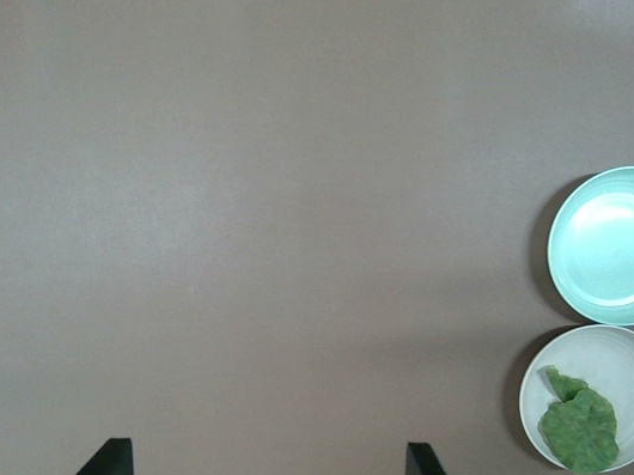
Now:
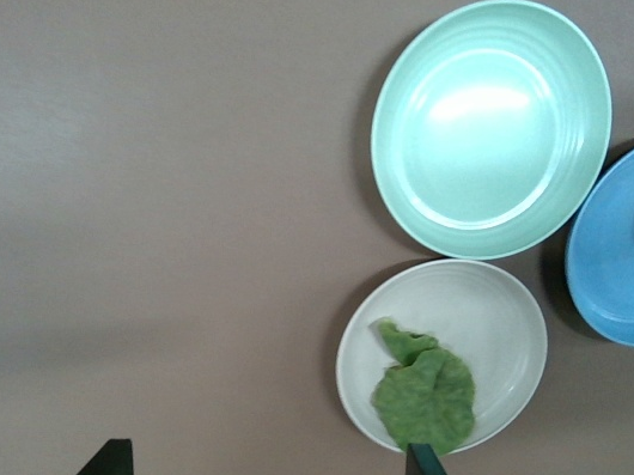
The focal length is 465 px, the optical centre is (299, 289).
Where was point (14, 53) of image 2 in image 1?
[332, 194]
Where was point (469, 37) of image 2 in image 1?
[608, 186]
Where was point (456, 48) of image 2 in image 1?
[599, 192]
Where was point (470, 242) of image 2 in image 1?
[612, 313]
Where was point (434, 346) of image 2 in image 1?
[586, 387]
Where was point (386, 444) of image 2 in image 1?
[554, 461]
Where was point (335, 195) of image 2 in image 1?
[517, 281]
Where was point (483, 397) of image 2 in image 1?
[623, 430]
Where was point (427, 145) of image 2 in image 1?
[580, 250]
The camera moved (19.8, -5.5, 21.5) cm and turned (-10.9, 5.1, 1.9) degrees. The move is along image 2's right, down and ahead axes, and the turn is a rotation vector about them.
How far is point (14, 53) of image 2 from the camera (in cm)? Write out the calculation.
Same point in image 1: (332, 194)
Lens distortion: small
With the camera's turn undone = (332, 194) rotated by (10.9, -5.1, -1.9) degrees = (286, 97)
Shift in x = 286 - 14 = 272 px
Pixels from centre = 286 - 299 = -13 px
Depth = (focal length * move right - pixels from centre * move ahead) / shift = (465 * 19.8 - (-13) * 21.5) / 272 = (9207 - (-279.5)) / 272 = 9486.5 / 272 = 34.9 cm
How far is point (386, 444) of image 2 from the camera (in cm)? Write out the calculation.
Same point in image 1: (554, 461)
Lens distortion: small
With the camera's turn undone = (554, 461) rotated by (10.9, -5.1, -1.9) degrees = (496, 354)
Shift in x = 496 - 386 = 110 px
Pixels from centre = 496 - 299 = 197 px
Depth = (focal length * move right - pixels from centre * move ahead) / shift = (465 * 19.8 - 197 * 21.5) / 110 = (9207 - 4235.5) / 110 = 4971.5 / 110 = 45.2 cm
